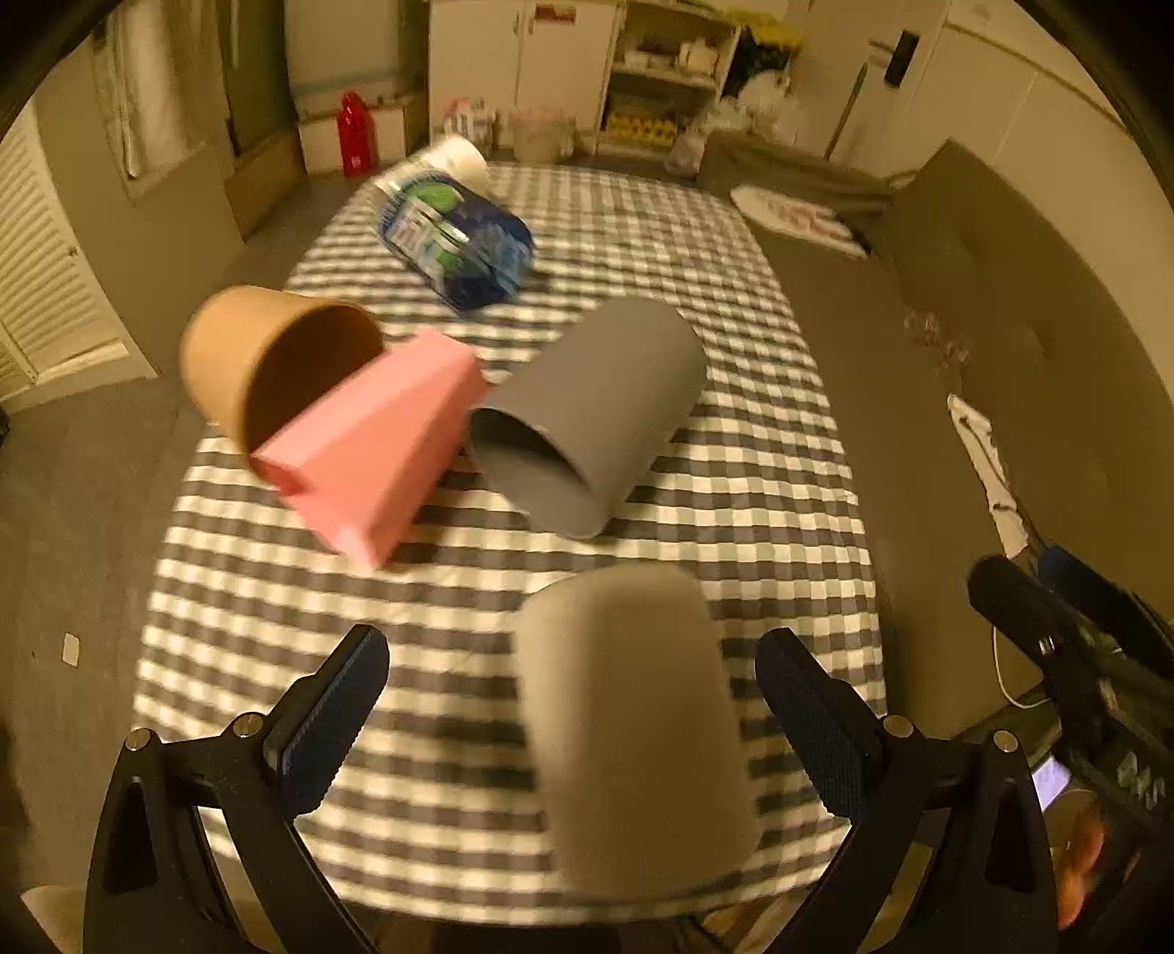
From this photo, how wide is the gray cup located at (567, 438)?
0.062 m

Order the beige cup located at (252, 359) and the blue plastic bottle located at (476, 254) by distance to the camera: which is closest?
the beige cup

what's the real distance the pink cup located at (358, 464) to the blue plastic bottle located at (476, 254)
0.148 m

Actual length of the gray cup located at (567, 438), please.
0.116 m

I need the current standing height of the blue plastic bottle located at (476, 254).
0.066 m

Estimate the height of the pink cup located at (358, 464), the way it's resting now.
0.064 m

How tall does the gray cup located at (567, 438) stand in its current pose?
0.068 m

